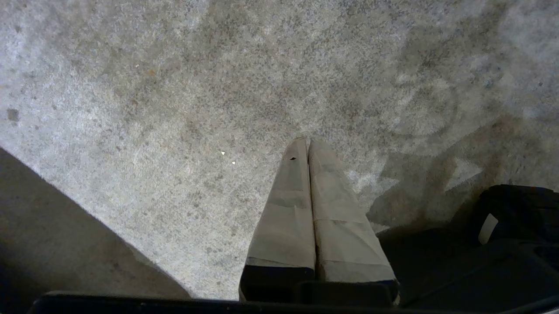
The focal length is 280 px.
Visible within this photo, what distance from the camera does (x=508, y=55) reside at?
0.375 metres

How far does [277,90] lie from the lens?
0.415 meters

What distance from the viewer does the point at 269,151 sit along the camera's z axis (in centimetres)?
45.4

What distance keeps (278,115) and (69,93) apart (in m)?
0.323

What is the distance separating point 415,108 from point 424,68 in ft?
0.187

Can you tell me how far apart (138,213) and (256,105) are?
294 mm

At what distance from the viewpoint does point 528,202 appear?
35.3cm

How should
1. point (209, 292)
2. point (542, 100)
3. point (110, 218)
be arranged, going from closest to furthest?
point (542, 100) < point (110, 218) < point (209, 292)

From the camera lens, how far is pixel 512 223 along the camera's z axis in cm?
36.9

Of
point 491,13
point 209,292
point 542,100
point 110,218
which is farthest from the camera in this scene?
point 209,292

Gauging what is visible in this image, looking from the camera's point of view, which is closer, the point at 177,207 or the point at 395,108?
the point at 395,108

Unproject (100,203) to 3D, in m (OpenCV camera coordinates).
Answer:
(-0.322, 0.074, 0.505)

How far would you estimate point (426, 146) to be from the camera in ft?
1.419

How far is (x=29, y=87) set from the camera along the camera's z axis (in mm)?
431

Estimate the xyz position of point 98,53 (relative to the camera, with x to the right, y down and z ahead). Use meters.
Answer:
(-0.261, -0.156, 0.406)

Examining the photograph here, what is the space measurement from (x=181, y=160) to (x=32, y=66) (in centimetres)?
25.3

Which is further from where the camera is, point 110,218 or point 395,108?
point 110,218

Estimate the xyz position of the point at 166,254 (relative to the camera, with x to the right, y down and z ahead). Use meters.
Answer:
(-0.217, 0.180, 0.543)

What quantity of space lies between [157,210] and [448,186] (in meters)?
0.498

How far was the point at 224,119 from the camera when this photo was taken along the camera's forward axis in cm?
43.6

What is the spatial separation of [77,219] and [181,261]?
0.204m

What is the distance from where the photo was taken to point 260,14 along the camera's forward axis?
377mm

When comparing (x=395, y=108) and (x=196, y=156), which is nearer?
(x=395, y=108)
